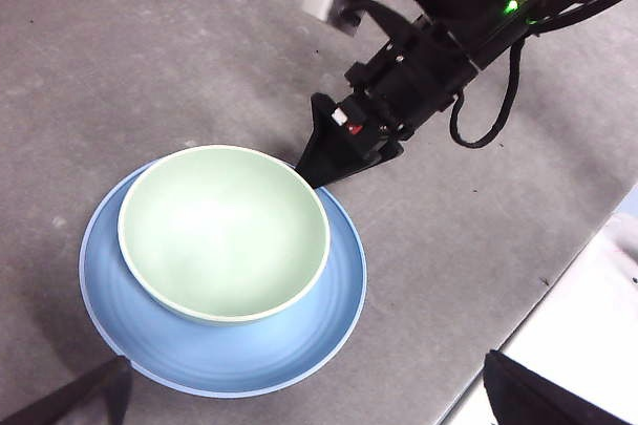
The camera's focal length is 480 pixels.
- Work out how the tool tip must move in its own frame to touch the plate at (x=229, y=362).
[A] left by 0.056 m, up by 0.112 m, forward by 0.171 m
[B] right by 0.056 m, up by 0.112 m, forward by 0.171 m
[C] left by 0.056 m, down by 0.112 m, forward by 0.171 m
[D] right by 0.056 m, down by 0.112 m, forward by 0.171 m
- [C]
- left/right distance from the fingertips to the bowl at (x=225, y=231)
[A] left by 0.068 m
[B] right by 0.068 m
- [A]
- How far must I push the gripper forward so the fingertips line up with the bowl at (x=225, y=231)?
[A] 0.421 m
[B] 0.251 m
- [B]
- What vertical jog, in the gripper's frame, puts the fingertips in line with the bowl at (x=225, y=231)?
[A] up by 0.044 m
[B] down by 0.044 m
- [B]
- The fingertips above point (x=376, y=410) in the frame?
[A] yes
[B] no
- [A]
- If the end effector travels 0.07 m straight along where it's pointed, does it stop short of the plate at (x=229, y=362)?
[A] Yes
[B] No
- [A]
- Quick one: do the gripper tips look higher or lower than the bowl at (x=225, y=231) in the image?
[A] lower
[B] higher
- [A]
